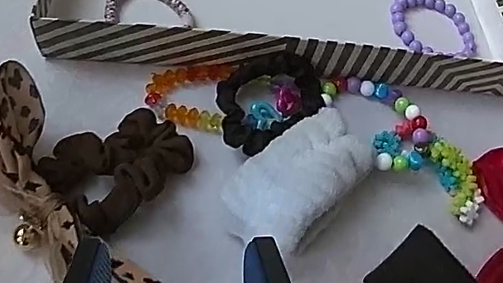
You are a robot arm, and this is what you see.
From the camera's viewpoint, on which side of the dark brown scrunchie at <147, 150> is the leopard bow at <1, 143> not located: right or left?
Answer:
right
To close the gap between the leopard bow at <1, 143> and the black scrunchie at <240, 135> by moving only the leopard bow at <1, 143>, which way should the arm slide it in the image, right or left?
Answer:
right
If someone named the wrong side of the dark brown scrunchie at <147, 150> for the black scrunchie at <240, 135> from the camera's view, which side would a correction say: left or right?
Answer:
right
